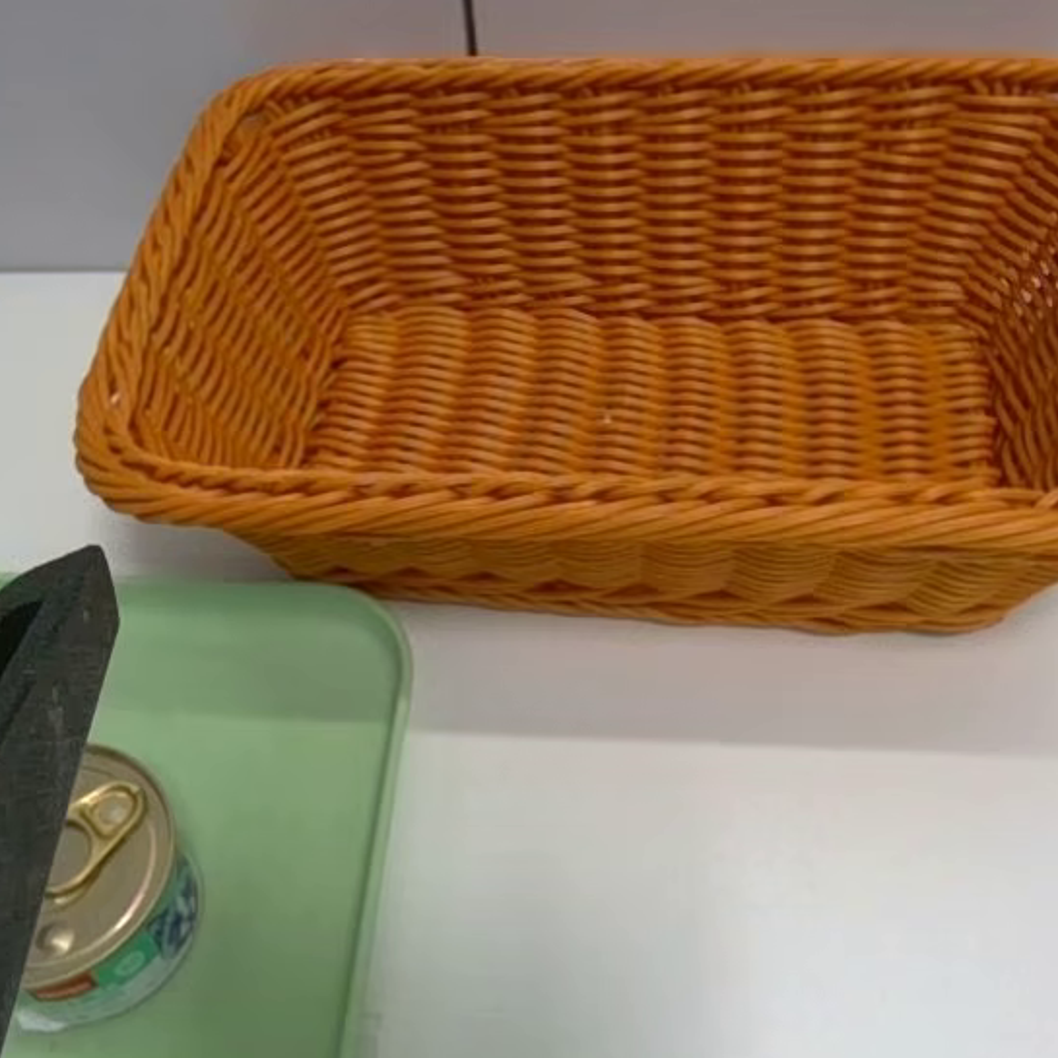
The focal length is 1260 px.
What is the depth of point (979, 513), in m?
0.286
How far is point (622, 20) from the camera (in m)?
0.401
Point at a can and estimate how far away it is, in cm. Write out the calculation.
Position in the image: (113, 884)
Edge pixels: (91, 1022), (156, 776)
Apparent size = √((156 − 91)² + (1022 − 776)²) = 254 px
Physical size ≈ 6.3 cm
Distance from the camera = focal length × physical size ÷ apparent size = 1260 × 6.3 ÷ 254 = 31.3 cm
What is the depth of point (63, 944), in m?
0.301
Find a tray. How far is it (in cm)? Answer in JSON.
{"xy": [237, 1022], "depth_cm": 32.0}
